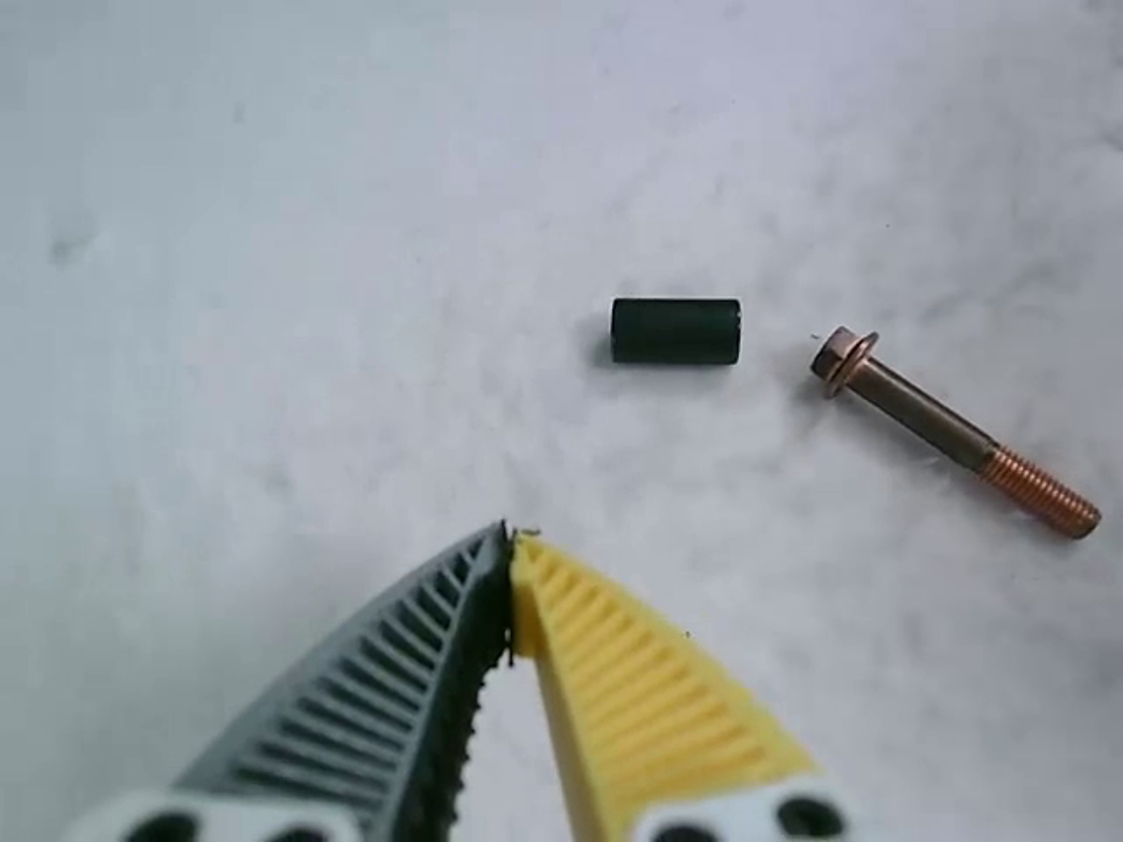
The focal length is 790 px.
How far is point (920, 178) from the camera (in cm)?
22.9
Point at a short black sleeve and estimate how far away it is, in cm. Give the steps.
Location: (676, 332)
Endpoints: (609, 330), (739, 332)
Size in the image = √((739 − 609)² + (332 − 330)²) = 130 px
Actual size ≈ 3.2 cm
Distance from the camera = focal length × actual size / size in the image = 790 × 3.2 / 130 = 19.4 cm
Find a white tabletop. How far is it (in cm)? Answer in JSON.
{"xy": [265, 264], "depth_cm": 23.4}
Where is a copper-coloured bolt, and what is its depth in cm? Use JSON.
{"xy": [948, 430], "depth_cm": 18.7}
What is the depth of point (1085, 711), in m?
0.167
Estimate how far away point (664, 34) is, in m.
0.260
